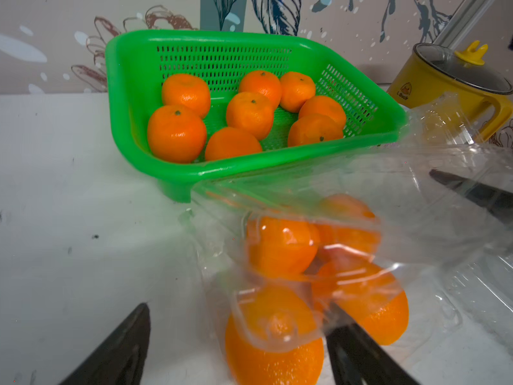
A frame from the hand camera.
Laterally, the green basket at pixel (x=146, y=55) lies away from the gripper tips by 129 mm left.
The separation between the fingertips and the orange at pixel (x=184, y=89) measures 291 mm.
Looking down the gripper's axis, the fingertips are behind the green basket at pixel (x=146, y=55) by 299 mm.
